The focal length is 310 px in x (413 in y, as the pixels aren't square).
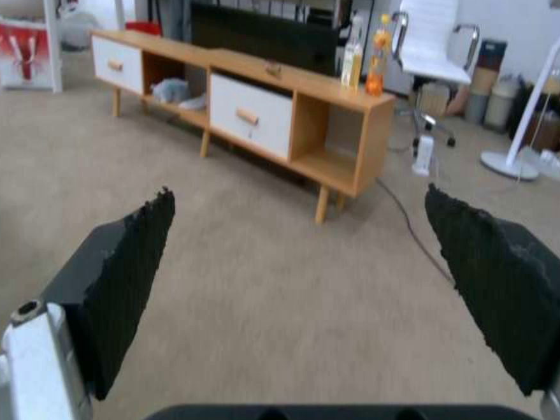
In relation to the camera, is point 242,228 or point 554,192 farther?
point 554,192

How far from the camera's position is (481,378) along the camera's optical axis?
30.69 inches

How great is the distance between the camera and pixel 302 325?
2.734 ft

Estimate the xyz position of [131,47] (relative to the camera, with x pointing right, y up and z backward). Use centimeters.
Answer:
(-78.7, 64.8, -161.8)

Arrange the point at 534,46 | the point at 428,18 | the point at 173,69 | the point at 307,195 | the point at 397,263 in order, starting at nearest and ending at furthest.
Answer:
the point at 397,263
the point at 307,195
the point at 173,69
the point at 428,18
the point at 534,46

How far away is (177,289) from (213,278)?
107 millimetres

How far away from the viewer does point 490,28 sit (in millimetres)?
3091

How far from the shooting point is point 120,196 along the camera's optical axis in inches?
47.90

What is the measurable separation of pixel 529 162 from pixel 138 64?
247.8 centimetres

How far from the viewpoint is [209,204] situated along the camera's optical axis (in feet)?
4.083

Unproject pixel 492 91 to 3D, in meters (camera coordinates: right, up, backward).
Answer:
(1.941, 0.815, -2.828)

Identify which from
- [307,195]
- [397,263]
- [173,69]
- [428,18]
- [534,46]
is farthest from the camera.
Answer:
[534,46]

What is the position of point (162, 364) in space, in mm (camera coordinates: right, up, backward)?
(-264, -261, -700)

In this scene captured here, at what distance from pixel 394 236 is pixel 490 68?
8.088ft

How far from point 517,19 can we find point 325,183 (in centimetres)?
306.6

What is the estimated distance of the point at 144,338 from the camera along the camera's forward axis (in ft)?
2.441

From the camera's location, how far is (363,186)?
1.139 m

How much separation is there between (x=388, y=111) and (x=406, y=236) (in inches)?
15.09

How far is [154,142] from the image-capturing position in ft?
5.480

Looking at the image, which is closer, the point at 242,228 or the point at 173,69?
the point at 242,228

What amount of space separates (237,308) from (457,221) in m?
0.797

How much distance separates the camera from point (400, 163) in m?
1.877

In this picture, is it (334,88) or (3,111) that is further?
(3,111)
